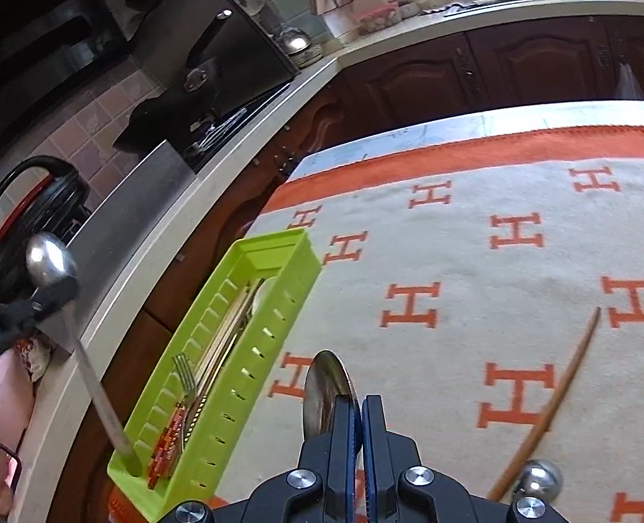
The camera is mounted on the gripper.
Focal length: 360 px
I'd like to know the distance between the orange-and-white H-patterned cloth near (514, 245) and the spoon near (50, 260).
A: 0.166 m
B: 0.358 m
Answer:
B: 0.358 m
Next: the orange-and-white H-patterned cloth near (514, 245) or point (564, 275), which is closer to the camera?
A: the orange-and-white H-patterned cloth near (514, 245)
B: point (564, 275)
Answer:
B: point (564, 275)
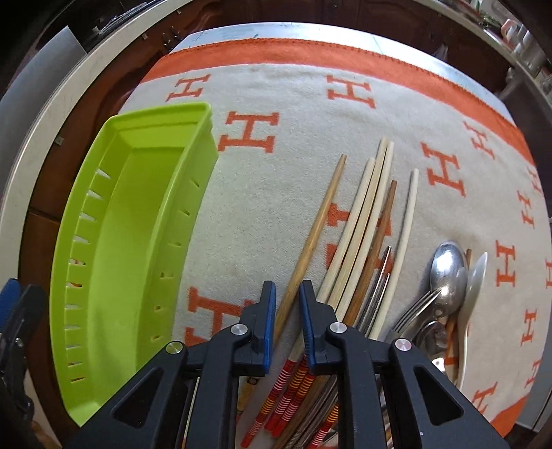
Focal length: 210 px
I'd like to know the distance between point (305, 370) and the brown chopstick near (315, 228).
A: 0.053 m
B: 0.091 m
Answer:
B: 0.091 m
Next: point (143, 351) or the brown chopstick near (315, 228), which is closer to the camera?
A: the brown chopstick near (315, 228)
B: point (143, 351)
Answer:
B: point (143, 351)
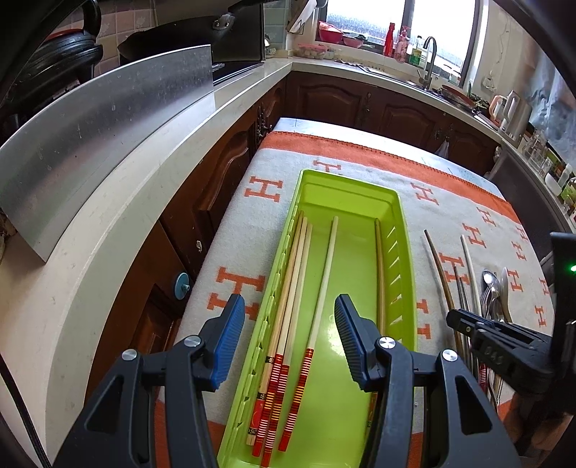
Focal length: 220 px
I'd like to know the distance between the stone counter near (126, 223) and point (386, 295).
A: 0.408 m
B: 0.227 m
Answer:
B: 0.227 m
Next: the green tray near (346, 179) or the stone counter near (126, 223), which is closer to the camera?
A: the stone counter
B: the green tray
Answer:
A: the stone counter
